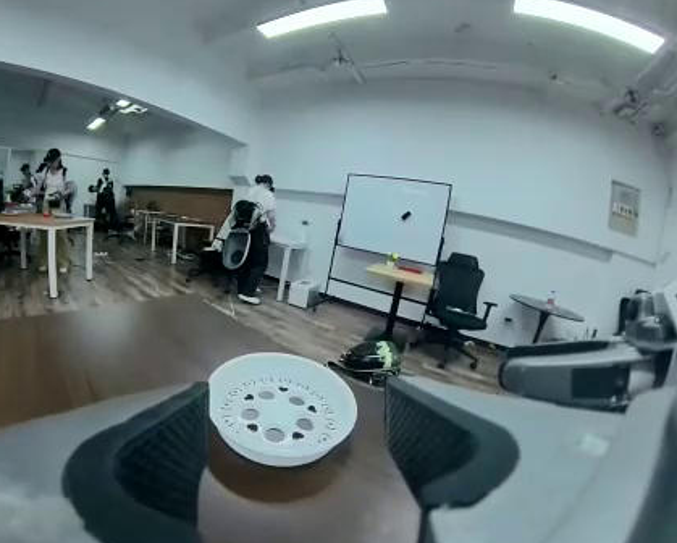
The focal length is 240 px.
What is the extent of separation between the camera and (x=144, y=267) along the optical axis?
9.425ft

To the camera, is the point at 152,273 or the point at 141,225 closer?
the point at 152,273

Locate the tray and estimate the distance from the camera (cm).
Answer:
[283, 409], 34.4 cm

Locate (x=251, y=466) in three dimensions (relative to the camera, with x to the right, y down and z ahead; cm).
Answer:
(-9.6, 23.8, 23.8)

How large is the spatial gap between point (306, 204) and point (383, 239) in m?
1.199

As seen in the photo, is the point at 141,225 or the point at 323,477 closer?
the point at 323,477

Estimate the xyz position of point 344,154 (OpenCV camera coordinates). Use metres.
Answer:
(0.112, -1.483, 2.916)

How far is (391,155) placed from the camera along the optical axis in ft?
8.940

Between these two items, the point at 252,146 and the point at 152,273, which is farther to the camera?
the point at 252,146

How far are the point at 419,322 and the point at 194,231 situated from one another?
13.544 ft

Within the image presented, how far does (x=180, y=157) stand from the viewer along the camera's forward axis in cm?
408.2

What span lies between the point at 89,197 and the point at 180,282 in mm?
3861

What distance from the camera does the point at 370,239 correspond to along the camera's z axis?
2.818 m

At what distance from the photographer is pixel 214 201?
12.695 feet

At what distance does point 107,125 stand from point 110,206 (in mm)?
1934

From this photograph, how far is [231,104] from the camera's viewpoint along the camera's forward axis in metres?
2.771

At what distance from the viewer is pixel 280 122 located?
10.373 ft

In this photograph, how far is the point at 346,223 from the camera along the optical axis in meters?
2.894
